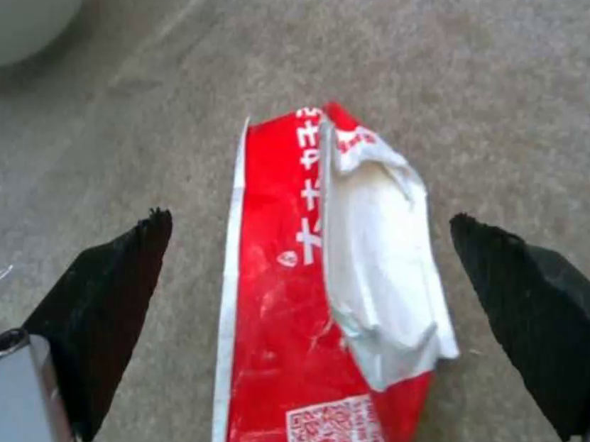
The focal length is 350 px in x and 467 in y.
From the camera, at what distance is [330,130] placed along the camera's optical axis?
161 millimetres

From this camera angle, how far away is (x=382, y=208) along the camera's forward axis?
17.5cm

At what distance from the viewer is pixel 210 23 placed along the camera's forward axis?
0.305m

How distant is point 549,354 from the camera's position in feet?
0.276

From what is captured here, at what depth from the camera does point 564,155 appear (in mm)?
191

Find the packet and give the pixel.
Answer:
(319, 279)

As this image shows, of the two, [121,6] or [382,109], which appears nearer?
[382,109]

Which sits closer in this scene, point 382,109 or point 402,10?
point 382,109

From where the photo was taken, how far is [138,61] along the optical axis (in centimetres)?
30.0

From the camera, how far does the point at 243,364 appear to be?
15.3 centimetres

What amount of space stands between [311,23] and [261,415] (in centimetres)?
22.7

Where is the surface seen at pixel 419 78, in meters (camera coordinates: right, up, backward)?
(0.083, 0.071, -0.233)

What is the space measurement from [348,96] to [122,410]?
0.194 metres

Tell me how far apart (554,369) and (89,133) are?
11.89 inches

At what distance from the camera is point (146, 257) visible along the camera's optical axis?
10.2 centimetres

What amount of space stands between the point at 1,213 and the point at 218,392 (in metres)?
0.217

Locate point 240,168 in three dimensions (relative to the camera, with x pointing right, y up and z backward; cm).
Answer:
(-3.2, 2.3, -20.2)

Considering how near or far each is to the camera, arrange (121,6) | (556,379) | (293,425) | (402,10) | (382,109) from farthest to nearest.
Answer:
(121,6), (402,10), (382,109), (293,425), (556,379)
